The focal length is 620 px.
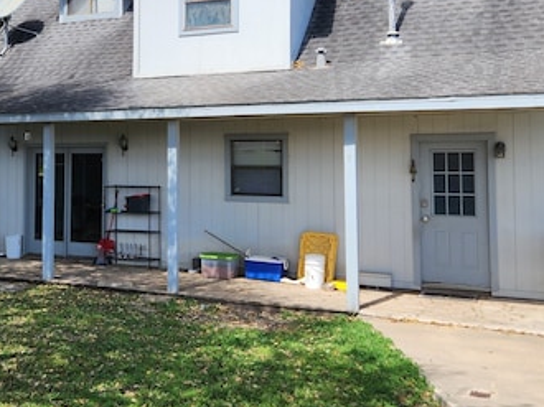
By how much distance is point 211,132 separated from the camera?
10278mm

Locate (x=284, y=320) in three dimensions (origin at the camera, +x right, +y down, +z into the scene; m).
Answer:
(0.13, 1.41, 7.74)

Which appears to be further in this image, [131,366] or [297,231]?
[297,231]

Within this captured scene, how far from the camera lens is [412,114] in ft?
30.2

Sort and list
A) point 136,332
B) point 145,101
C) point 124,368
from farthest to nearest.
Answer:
point 145,101
point 136,332
point 124,368

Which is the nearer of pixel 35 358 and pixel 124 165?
pixel 35 358

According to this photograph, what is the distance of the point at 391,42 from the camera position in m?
9.44

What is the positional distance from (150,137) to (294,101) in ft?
12.2

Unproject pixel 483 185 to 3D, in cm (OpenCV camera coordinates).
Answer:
(297, -29, 909)

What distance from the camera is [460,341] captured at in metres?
7.00

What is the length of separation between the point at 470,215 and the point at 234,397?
5.35 meters

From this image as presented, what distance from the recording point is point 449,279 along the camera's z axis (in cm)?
945

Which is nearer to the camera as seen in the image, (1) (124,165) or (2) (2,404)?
(2) (2,404)

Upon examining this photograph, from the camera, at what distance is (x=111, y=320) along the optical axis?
24.4 feet

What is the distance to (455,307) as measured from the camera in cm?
846

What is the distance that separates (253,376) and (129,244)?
596cm

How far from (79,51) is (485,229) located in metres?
7.94

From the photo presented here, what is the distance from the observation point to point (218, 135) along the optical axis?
1024 cm

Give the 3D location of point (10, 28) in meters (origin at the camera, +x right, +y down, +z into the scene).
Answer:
(-5.75, -3.83, 12.73)

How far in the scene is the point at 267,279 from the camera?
32.2ft

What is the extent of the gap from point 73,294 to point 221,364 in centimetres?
376

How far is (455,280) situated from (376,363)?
12.2 feet

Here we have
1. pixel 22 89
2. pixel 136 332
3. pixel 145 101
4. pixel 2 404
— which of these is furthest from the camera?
pixel 22 89
